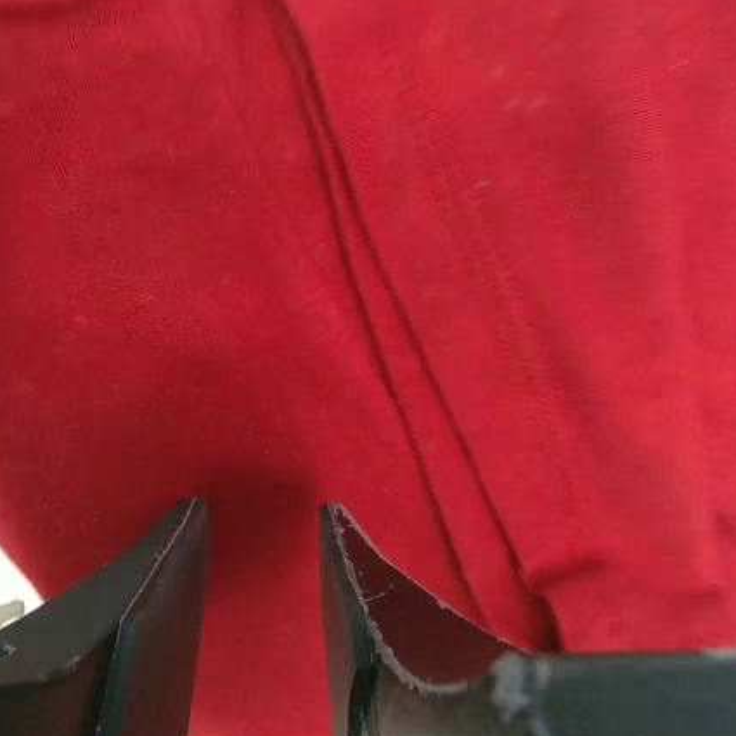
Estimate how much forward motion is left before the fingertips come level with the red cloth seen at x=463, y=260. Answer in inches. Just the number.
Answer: 1.6
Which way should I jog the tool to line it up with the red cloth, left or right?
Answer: right
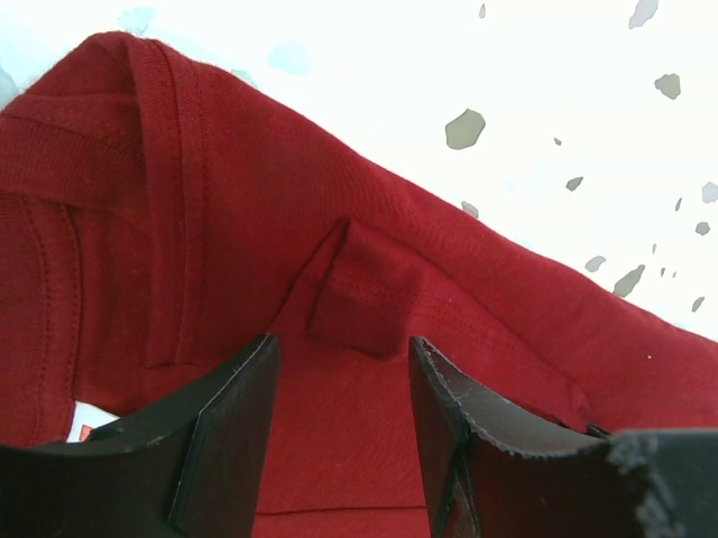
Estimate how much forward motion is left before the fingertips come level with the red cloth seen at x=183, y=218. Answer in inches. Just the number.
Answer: 0.6
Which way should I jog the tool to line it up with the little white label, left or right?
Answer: left
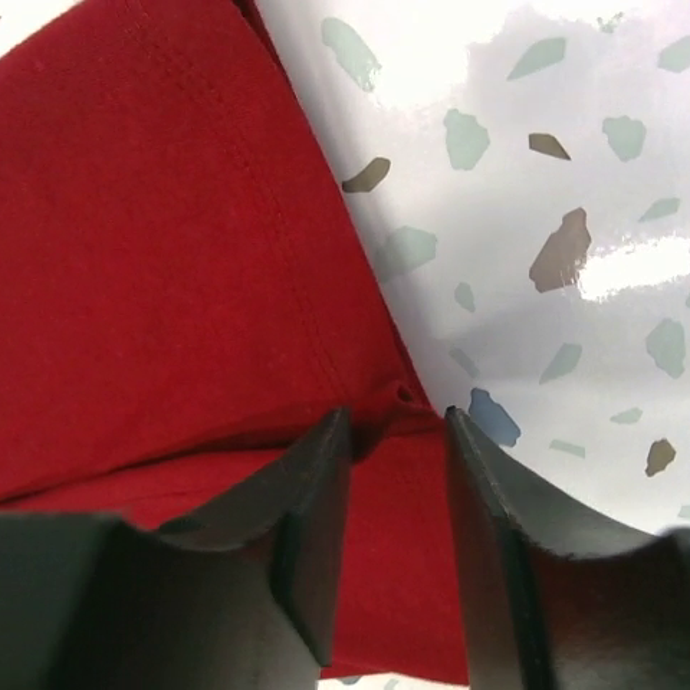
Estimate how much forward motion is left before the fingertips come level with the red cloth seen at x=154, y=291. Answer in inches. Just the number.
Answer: 1.6
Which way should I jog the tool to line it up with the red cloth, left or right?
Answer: left
